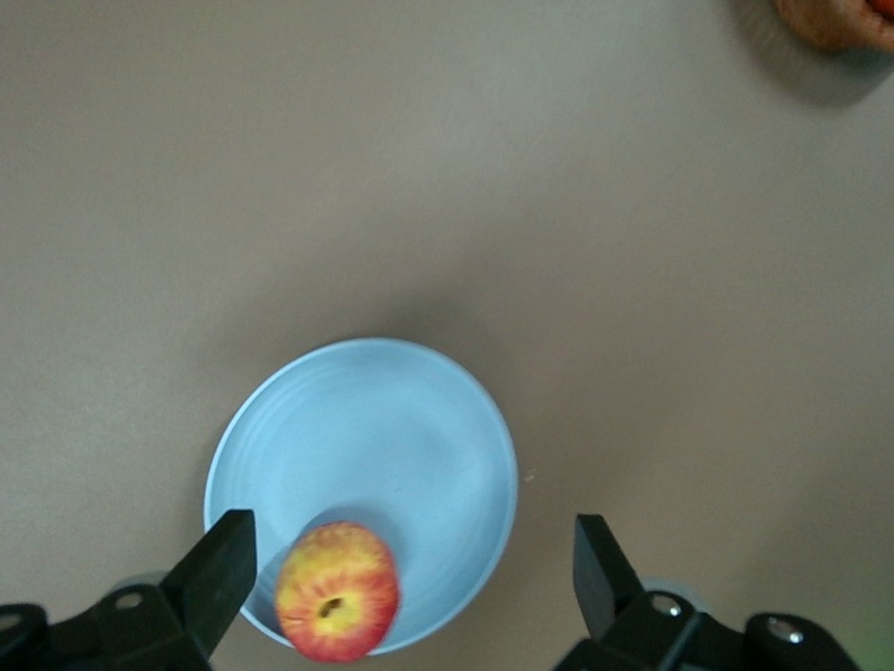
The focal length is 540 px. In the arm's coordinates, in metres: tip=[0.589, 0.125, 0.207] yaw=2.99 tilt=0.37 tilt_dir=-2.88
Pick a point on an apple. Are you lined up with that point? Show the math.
Apple: pixel (337, 597)
Going straight down, the gripper lands at: (334, 454)
Error right in the image ≈ -0.005 m
Error up in the image ≈ -0.073 m
Image right, in the arm's axes = (cos(yaw), sin(yaw)) = (cos(2.99), sin(2.99)) = (-0.989, 0.151)
Image up, in the arm's axes = (-sin(yaw), cos(yaw)) = (-0.151, -0.989)
Move = error right × image right + error up × image up = -0.005 × (-0.989, 0.151) + (-0.073) × (-0.151, -0.989) = (0.016, 0.071) m
Target = tip + move = (0.589, 0.125) + (0.016, 0.071) = (0.605, 0.196) m
Length of the move = √(0.016² + 0.071²) = 0.073 m
Lined up (within 0.02 m)? 0.073 ≥ 0.02, so no
